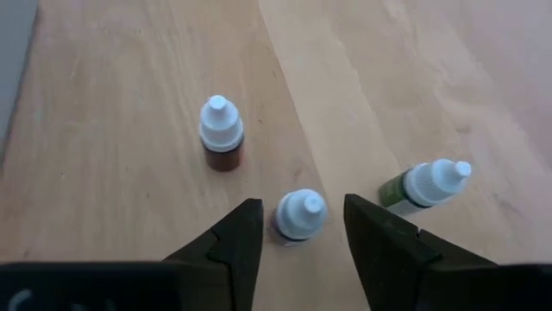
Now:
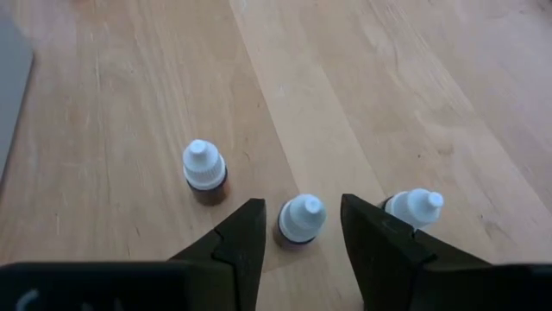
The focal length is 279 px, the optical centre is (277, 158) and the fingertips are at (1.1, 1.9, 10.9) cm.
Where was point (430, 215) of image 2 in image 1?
[455, 186]
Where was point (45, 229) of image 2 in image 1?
[50, 189]
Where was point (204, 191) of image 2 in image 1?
[220, 153]
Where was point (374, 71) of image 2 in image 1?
[393, 43]
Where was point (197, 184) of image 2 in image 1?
[212, 145]
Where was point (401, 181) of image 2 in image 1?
[417, 156]
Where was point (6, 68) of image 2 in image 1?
[8, 21]
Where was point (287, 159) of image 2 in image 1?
[302, 128]
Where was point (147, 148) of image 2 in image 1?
[158, 110]
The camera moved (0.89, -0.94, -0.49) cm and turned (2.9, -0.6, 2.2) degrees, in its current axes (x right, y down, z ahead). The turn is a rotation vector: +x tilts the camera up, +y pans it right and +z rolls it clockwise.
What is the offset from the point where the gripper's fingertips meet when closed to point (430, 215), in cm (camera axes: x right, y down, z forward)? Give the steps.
Same point in image 1: (455, 186)
Lens distortion: small
Corrected for the turn = (455, 186) rotated by (-2.9, 0.6, -2.2) degrees = (461, 194)
Parallax in x = 461 - 430 = 31 px
Pixels from centre = 461 - 277 = 184 px
Depth = (focal length · move right - pixels from centre · move ahead) / parallax = (279 · 0.89 - 184 · (-0.49)) / 31 = (248.31 - (-90.16)) / 31 = 338.47 / 31 = 10.9 cm
Right of the camera = (x - centre x) · depth / focal length = (430 - 277) · 10.9 / 279 = 6.0 cm
Down from the camera = (y - centre y) · depth / focal length = (215 - 158) · 10.9 / 279 = 2.2 cm
From the fingertips = (right, down, depth) - fingertips = (6.0, 2.2, 10.9) - (1.1, 1.9, 10.9) = (4.9, 0.3, 0.0) cm
Would the fingertips close on that exact spot? maybe
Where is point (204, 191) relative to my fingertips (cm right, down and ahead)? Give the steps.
Same point in image 1: (220, 153)
Lens distortion: small
Corrected for the turn = (220, 153) rotated by (-2.9, 0.6, -2.2) degrees = (223, 169)
Parallax in y = 169 - 191 = -22 px
Pixels from centre = 169 - 158 = 11 px
Depth = (focal length · move down - pixels from centre · move ahead) / parallax = (279 · (-0.94) - 11 · (-0.49)) / (-22) = (-262.26 - (-5.39)) / (-22) = -256.87 / (-22) = 11.7 cm
Right of the camera = (x - centre x) · depth / focal length = (204 - 277) · 11.7 / 279 = -3.1 cm
Down from the camera = (y - centre y) · depth / focal length = (191 - 158) · 11.7 / 279 = 1.4 cm
From the fingertips = (right, down, depth) - fingertips = (-3.1, 1.4, 11.7) - (1.1, 1.9, 10.9) = (-4.2, -0.5, 0.8) cm
Would the fingertips close on that exact spot? maybe
